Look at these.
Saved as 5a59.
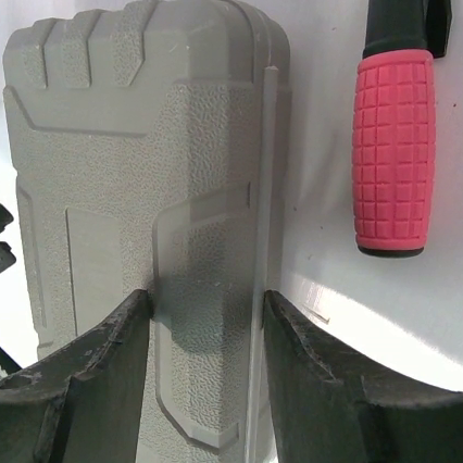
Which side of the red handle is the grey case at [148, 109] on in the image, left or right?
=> Left.
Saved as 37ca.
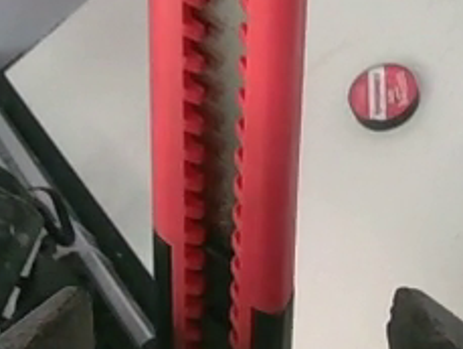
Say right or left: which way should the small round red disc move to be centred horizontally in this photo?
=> Left.
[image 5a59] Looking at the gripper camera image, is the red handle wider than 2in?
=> No.
